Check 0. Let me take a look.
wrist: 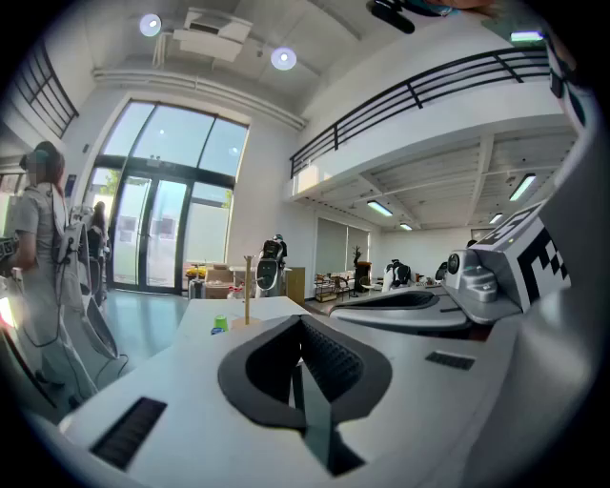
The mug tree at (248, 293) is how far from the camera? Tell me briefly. Somewhere near 2.0 ft.
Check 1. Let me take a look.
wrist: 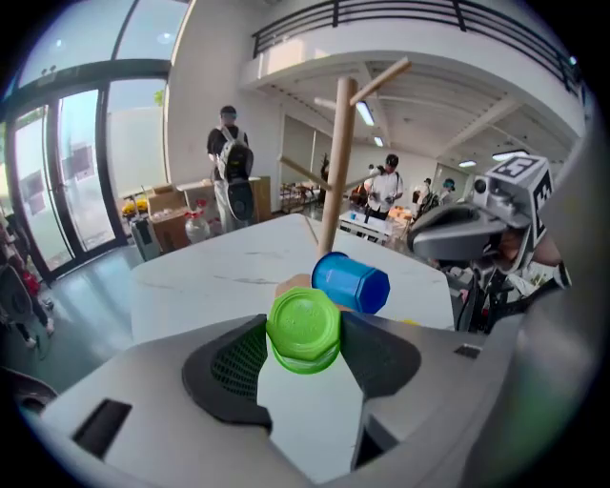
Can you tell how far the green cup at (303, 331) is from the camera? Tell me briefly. About 0.3 ft from the camera.
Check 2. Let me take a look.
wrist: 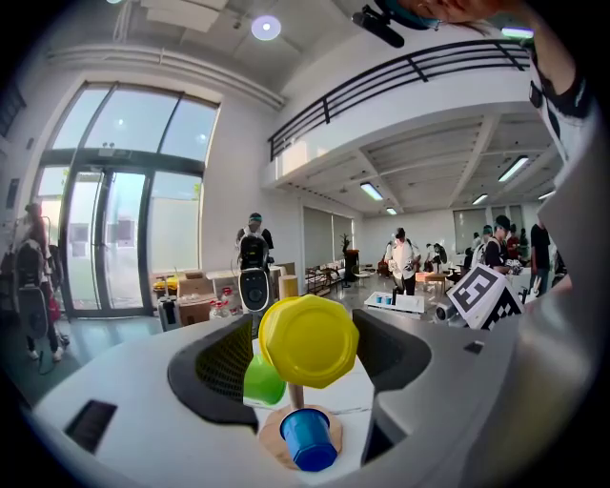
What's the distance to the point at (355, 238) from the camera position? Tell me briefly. Its depth is about 19.2 ft.
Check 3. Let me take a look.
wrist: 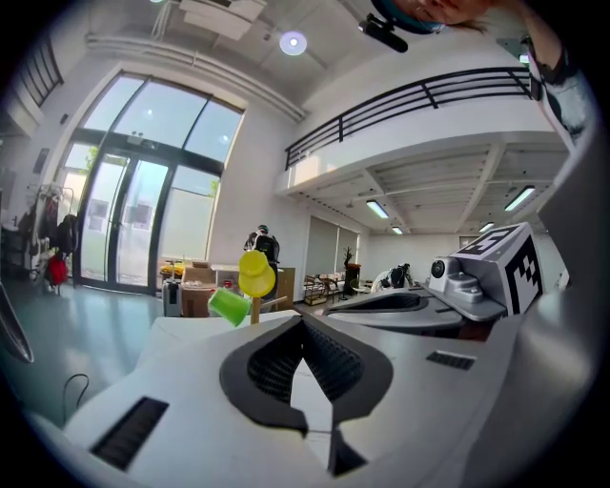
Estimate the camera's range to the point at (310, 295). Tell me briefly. That's 12.9 ft.
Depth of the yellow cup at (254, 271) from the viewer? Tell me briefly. Its depth is about 0.7 ft.
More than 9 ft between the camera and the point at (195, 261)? nope
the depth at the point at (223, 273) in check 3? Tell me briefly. Around 6.9 ft.
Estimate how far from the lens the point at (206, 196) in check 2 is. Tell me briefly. About 7.1 ft from the camera.
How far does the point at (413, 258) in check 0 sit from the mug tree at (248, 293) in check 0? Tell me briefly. The distance is about 20.3 ft.
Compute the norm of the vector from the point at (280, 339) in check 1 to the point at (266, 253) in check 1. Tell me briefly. It's about 1.2 ft.
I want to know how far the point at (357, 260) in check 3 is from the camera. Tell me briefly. The depth is 19.1 ft.
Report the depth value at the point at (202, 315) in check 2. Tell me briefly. Estimated at 4.6 ft.
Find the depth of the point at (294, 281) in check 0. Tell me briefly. I'd estimate 12.1 ft.
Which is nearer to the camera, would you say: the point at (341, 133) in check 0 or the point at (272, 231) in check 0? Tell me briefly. That's the point at (341, 133) in check 0.
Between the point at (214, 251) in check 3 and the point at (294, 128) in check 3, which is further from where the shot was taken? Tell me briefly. The point at (294, 128) in check 3, I'd say.
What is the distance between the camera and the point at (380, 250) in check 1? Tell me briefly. That's 1.6 ft.
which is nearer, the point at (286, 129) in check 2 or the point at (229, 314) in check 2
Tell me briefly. The point at (229, 314) in check 2, it seems.
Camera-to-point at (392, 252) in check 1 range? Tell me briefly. I'd estimate 1.6 ft.
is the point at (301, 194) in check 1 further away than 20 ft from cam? nope
